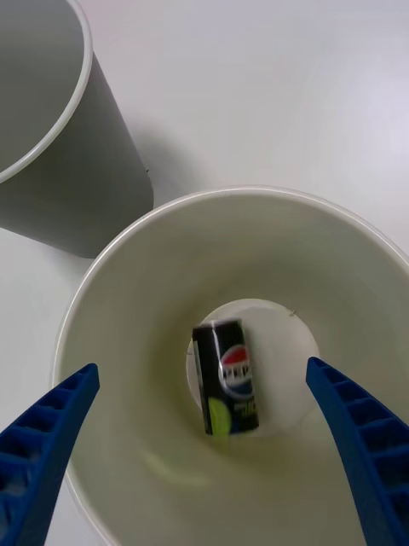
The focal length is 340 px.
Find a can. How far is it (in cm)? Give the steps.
Location: (221, 359)
Opposite edges: (217, 321), (233, 433)
Apparent span = √((233 − 217)² + (433 − 321)²) = 113 px
Real span ≈ 11.0 cm
Distance = focal length × real span ÷ apparent span = 340 × 11.0 ÷ 113 = 33.1 cm
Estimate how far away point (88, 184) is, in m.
0.295
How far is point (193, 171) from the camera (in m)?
0.459
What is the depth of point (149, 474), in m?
0.216
